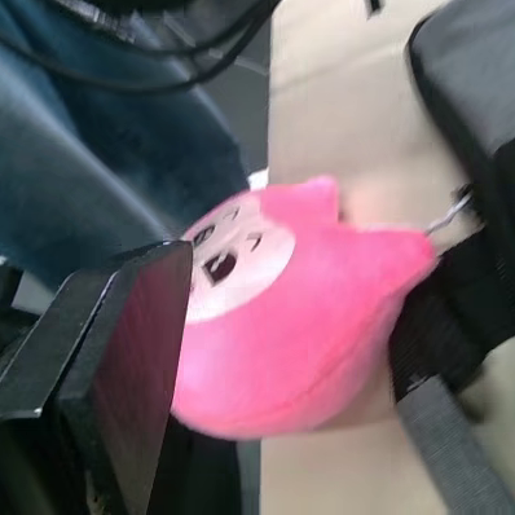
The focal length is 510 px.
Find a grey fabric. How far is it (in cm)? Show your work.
Pixel: (470, 488)
Opposite edges: (428, 470), (477, 442)
Size in pixels = √((477 - 428)² + (470 - 442)²) = 56 px
Real size ≈ 1.6 cm
Depth = focal length · real size / size in pixels = 510 · 1.6 / 56 = 14.6 cm
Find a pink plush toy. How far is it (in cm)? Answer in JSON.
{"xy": [298, 294], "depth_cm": 15.5}
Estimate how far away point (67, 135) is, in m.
0.534
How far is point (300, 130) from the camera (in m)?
0.291
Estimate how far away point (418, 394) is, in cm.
15.3
